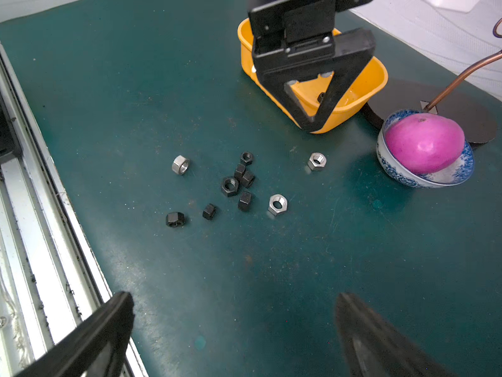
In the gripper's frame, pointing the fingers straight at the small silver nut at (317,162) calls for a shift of 14 cm to the right and 3 cm down.
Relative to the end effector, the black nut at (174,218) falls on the left.
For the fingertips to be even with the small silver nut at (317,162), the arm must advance 25 cm.
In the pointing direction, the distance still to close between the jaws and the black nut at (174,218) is 16 cm.
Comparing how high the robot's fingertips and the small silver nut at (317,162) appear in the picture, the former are lower.
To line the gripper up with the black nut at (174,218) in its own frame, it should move 7 cm to the left and 7 cm down.
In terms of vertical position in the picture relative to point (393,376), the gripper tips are further up.
